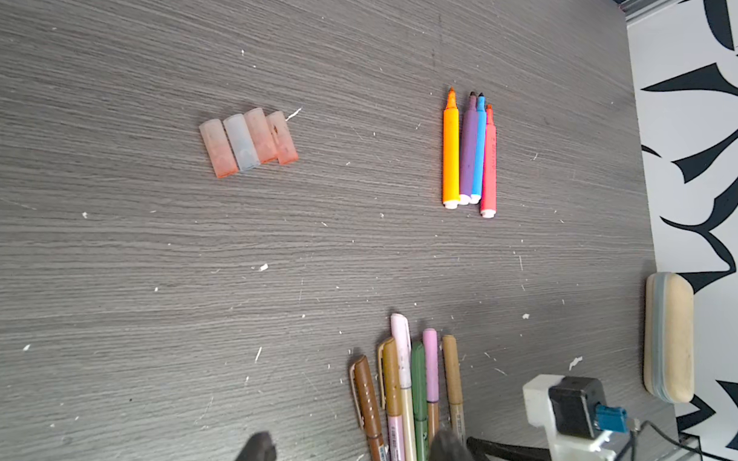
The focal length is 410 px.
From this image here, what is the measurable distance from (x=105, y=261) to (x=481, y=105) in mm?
388

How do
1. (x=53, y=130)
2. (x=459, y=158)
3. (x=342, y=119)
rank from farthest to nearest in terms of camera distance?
1. (x=459, y=158)
2. (x=342, y=119)
3. (x=53, y=130)

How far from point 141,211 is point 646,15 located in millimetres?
938

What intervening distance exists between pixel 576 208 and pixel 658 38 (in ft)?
1.454

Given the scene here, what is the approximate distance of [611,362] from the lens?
581mm

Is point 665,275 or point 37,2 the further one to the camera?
point 665,275

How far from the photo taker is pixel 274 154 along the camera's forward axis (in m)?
0.298

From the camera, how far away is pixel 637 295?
0.653 meters

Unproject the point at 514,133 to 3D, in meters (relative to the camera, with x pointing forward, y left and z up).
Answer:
(0.512, -0.178, 0.112)

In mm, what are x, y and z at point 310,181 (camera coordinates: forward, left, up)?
(329, 48, 38)

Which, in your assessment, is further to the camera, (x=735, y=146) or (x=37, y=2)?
(x=735, y=146)

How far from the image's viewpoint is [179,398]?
253 mm

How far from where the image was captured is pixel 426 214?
403 millimetres

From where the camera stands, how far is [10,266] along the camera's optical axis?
0.693ft

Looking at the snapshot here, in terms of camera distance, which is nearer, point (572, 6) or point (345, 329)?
point (345, 329)

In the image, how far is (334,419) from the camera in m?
0.317

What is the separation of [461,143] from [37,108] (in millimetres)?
365

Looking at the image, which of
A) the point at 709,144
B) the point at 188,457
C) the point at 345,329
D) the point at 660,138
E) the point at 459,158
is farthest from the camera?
the point at 660,138

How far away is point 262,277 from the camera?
0.967 feet

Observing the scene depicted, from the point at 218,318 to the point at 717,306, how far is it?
0.796 m

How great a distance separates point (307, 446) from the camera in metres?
0.301

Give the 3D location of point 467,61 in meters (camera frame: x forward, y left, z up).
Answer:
(0.474, -0.112, 0.183)

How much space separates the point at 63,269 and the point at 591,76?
72.2 cm
